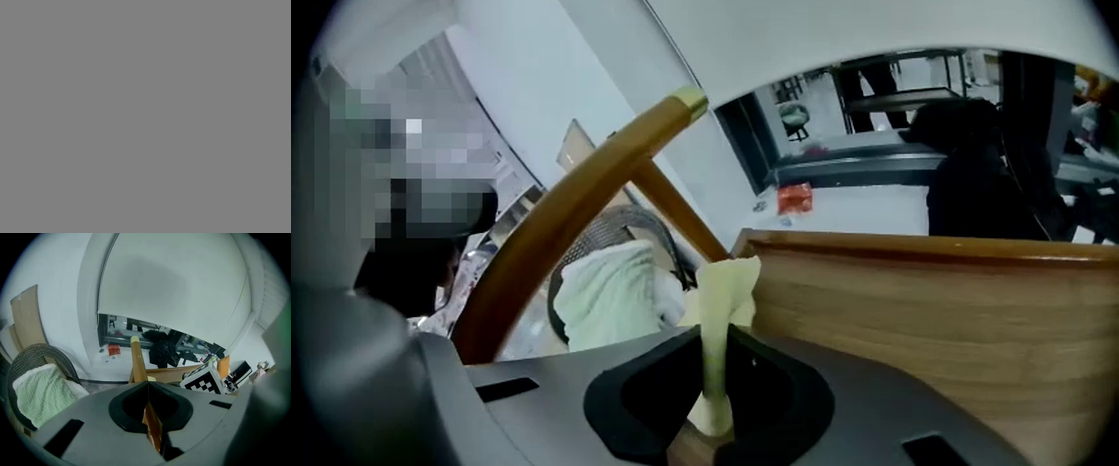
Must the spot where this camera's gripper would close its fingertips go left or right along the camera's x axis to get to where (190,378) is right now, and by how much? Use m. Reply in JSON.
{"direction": "right", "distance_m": 0.070}

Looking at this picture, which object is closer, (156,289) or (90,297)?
(90,297)

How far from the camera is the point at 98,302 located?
353mm

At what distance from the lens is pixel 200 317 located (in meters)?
0.57

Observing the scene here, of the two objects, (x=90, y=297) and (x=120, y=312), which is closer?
(x=90, y=297)

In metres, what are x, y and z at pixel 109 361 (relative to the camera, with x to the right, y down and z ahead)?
(-0.329, 0.116, 0.549)

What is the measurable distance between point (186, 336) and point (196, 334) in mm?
793

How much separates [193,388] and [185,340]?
1577 millimetres

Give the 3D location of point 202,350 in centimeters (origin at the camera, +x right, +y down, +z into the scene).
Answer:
(126.3, 6.5, 132.3)

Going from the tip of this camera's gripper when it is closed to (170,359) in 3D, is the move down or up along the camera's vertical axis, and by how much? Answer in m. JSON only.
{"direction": "down", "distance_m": 0.074}

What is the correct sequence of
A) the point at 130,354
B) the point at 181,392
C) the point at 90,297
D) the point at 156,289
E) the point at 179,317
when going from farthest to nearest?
1. the point at 130,354
2. the point at 179,317
3. the point at 156,289
4. the point at 90,297
5. the point at 181,392

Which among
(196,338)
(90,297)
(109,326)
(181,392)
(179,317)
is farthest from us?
(196,338)

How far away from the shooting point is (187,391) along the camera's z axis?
6.3 cm

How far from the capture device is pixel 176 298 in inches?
16.90

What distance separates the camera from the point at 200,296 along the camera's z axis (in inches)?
16.60

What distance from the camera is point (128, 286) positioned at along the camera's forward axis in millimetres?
334

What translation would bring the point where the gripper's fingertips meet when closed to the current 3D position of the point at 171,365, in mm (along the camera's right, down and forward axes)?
(274, 148, 647)

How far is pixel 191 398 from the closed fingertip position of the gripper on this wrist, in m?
0.07

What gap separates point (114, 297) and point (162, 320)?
39.1cm

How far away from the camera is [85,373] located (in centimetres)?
49.7

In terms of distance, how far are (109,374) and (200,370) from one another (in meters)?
0.66

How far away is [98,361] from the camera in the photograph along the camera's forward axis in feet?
1.69

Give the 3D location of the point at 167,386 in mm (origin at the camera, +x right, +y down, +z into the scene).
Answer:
(27, 50, 82)

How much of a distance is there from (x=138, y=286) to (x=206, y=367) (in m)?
0.52

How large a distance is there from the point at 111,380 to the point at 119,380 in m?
0.09

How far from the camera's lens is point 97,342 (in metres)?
0.53

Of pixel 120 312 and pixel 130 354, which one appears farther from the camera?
pixel 130 354
